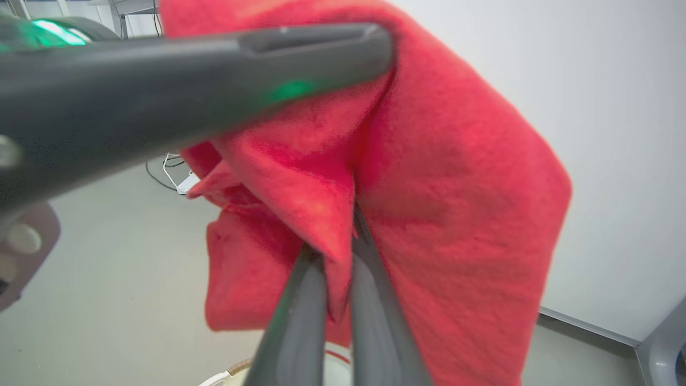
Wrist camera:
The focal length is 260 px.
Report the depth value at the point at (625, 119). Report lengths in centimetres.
34.5 cm
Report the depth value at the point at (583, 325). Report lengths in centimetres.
51.5 cm
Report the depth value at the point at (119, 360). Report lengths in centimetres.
51.8 cm
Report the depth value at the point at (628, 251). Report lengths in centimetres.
41.4 cm
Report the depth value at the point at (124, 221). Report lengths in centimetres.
91.1 cm
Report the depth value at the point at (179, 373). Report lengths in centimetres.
50.2 cm
